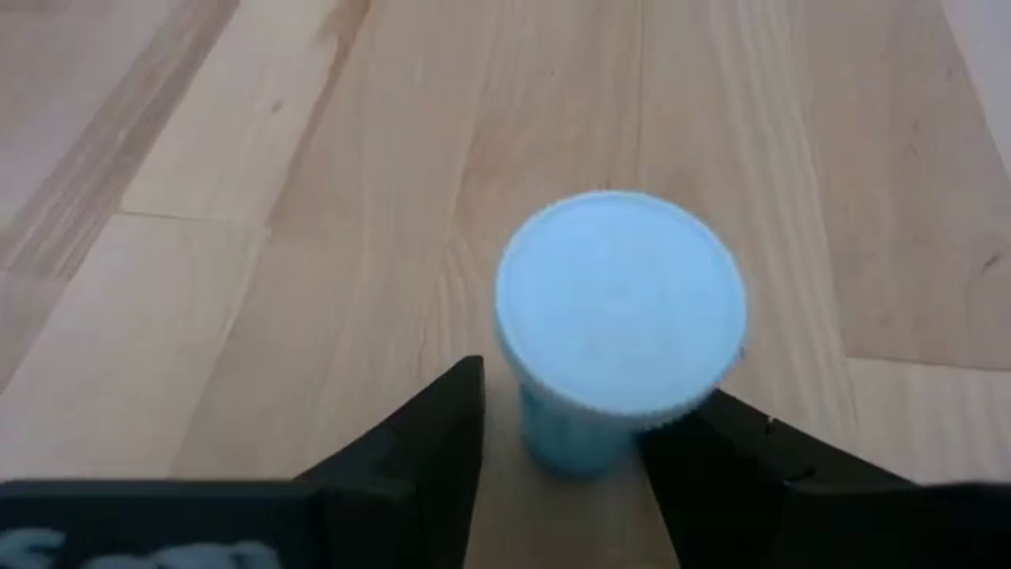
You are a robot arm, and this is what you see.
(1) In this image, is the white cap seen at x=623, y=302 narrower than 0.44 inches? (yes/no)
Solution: no
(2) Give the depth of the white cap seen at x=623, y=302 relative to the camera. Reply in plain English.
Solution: In camera coordinates, the white cap seen at x=623, y=302 has a depth of 5 centimetres.
